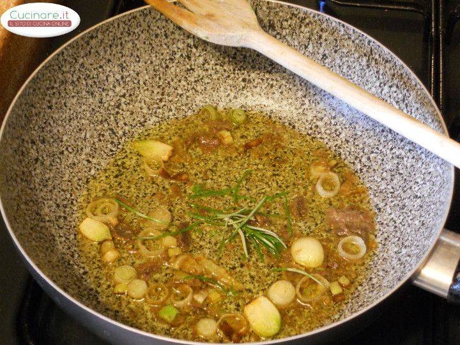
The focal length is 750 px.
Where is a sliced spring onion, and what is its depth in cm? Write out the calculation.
Pixel: (263, 317)
Edge pixels: (253, 300), (274, 335)
Apparent size = √((274 - 253)² + (335 - 300)²) = 41 px
Real size ≈ 2.2 cm
Depth = focal length × real size / apparent size = 750 × 2.2 / 41 = 40.2 cm
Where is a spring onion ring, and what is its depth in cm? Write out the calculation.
Pixel: (103, 211)
Edge pixels: (86, 207), (117, 213)
Apparent size = √((117 - 86)² + (213 - 207)²) = 32 px
Real size ≈ 2.0 cm
Depth = focal length × real size / apparent size = 750 × 2.0 / 32 = 46.9 cm
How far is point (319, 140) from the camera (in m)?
0.507
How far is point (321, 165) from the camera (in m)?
0.488
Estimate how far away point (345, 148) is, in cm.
50.0
